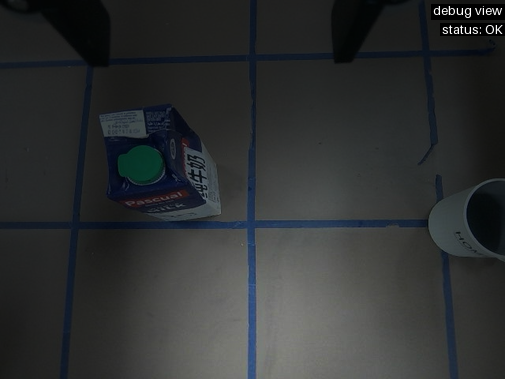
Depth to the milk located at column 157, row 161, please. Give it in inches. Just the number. 11.9
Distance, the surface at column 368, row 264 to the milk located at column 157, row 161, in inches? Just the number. 12.0
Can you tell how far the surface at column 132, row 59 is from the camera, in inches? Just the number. 21.1
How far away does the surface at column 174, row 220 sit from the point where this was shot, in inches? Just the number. 19.2
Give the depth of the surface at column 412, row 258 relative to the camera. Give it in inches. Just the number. 18.3
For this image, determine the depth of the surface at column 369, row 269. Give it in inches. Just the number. 18.3
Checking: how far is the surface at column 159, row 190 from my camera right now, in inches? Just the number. 12.3
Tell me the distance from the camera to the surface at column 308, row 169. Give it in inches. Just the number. 19.4
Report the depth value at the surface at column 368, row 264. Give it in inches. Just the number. 18.3
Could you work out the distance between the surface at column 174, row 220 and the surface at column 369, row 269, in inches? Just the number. 10.3
